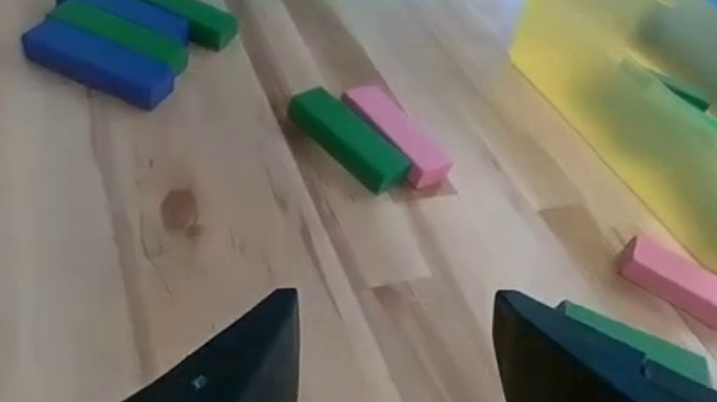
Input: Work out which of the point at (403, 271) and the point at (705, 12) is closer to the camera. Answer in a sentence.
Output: The point at (403, 271) is nearer the lens.
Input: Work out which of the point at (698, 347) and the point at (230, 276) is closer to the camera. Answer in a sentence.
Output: The point at (230, 276) is nearer the lens.
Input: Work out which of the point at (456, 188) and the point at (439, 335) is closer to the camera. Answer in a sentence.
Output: The point at (439, 335) is nearer the lens.
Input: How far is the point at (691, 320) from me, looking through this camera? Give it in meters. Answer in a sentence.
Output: The depth is 0.300 m.
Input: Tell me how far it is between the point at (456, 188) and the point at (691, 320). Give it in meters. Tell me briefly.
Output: roughly 0.145 m
